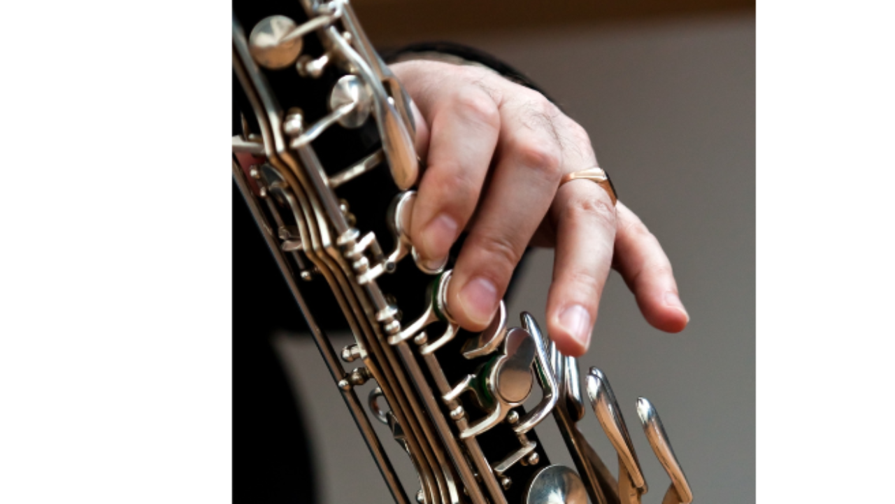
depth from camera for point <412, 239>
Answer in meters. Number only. 0.217
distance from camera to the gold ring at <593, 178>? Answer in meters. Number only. 0.293
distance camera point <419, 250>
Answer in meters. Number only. 0.217
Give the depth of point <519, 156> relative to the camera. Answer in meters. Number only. 0.244
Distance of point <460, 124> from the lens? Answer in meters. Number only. 0.231
